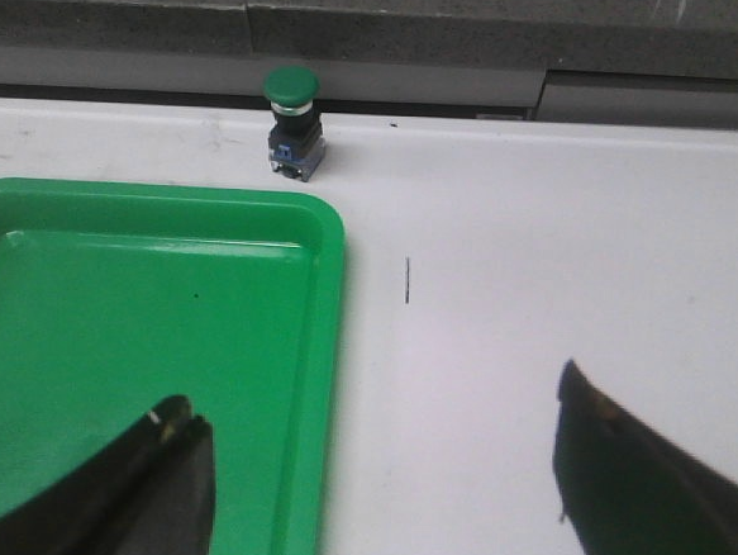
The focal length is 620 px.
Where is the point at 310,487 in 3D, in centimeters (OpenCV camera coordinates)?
(-2.8, 10.1, 30.3)

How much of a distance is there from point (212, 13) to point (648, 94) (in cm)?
33.9

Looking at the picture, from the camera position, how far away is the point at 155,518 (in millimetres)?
92

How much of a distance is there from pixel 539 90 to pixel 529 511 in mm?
325

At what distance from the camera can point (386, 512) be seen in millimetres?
325

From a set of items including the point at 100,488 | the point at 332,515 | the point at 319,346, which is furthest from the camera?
the point at 319,346

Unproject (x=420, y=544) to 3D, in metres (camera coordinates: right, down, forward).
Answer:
(0.026, 0.133, 0.316)

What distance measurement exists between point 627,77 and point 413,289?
0.811 feet

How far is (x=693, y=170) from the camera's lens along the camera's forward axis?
1.586 feet

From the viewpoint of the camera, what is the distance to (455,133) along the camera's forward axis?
0.502 metres

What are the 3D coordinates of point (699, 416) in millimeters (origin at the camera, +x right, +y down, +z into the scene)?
(189, 79, 361)

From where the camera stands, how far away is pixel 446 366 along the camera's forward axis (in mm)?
376

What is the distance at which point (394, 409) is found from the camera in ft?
1.175

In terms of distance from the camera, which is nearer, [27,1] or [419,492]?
[419,492]

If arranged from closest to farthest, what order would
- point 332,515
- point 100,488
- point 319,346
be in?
point 100,488 < point 332,515 < point 319,346

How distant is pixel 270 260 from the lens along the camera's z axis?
0.419 metres

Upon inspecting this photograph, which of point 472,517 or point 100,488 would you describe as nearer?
point 100,488

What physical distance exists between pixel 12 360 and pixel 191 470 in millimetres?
320

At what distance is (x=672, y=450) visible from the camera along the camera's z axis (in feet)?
0.288

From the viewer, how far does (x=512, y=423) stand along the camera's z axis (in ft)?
1.166

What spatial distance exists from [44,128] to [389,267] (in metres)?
0.301

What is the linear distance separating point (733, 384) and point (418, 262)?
0.202 metres

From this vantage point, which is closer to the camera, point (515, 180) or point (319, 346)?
point (319, 346)
